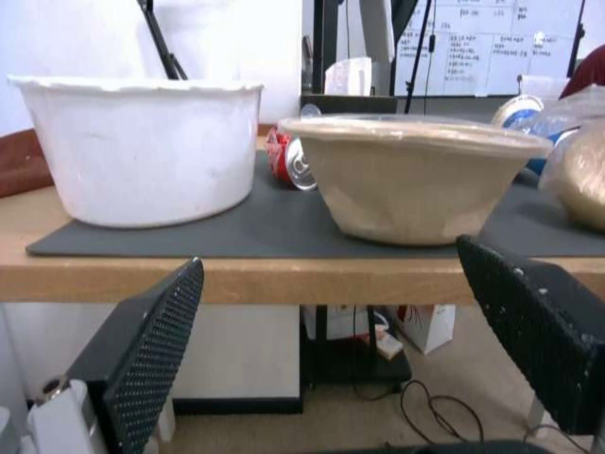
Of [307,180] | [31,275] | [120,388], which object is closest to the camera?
[120,388]

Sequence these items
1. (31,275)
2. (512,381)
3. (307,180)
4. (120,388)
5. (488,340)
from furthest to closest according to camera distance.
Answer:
1. (488,340)
2. (512,381)
3. (307,180)
4. (31,275)
5. (120,388)

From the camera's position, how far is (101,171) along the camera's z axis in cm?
23.3

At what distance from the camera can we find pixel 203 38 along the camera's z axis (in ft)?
2.528

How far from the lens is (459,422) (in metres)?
1.070

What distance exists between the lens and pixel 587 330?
67 mm

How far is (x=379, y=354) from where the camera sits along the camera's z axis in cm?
120.7

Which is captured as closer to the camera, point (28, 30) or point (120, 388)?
point (120, 388)

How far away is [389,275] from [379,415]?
3.314 ft

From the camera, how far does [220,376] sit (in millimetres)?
1036

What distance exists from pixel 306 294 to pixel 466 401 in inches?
47.05

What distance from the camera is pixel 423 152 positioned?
19.0 cm

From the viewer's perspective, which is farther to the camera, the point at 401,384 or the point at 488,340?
the point at 488,340

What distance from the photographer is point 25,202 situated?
318 mm

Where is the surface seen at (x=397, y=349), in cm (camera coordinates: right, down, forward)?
(37.0, 34.9, 121.4)

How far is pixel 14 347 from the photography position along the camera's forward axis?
96.6 centimetres

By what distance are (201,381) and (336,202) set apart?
0.967 metres

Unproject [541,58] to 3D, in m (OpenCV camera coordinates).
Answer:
(1.986, -1.085, 2.547)

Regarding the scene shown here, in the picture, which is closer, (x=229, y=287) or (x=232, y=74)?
(x=229, y=287)

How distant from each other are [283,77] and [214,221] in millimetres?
557

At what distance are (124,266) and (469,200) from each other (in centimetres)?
23.9

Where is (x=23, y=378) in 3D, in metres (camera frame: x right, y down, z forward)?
(-0.927, 0.364, 1.002)

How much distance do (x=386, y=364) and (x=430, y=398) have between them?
0.609ft
